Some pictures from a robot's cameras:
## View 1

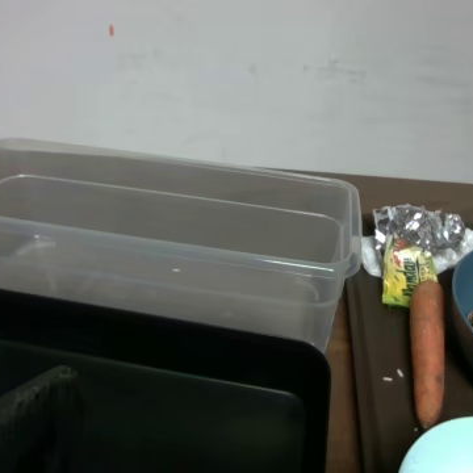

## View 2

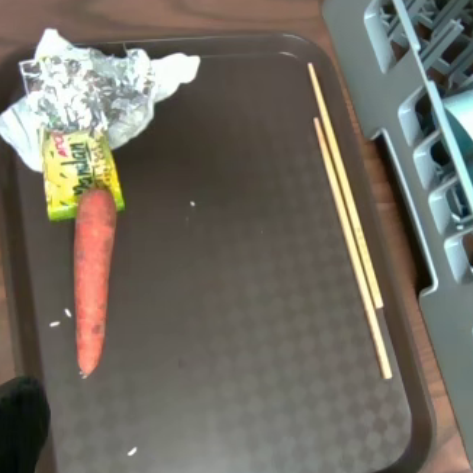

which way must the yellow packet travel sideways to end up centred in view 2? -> Right
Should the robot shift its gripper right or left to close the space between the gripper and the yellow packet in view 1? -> Right
